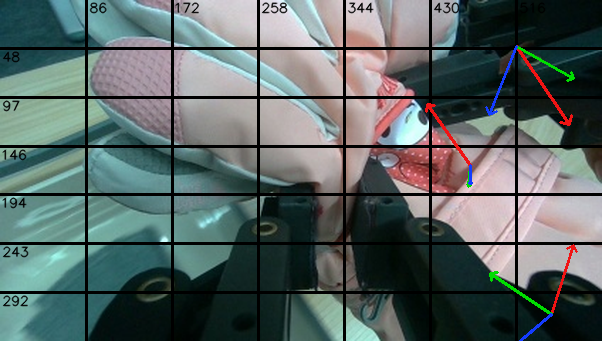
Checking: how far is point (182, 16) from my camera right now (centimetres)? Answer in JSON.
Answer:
{"estimate_cm": 6.5}
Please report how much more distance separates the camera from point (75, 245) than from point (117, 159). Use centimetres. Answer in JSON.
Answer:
{"estimate_cm": 18.6}
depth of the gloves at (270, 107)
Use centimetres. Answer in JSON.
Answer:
{"estimate_cm": 7.2}
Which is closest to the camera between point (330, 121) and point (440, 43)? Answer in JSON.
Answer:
{"estimate": "point (330, 121)"}
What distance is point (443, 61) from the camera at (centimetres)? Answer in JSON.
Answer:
{"estimate_cm": 9.2}
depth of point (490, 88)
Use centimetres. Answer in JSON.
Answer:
{"estimate_cm": 8.9}
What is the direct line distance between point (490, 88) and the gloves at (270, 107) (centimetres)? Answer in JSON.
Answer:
{"estimate_cm": 6.5}
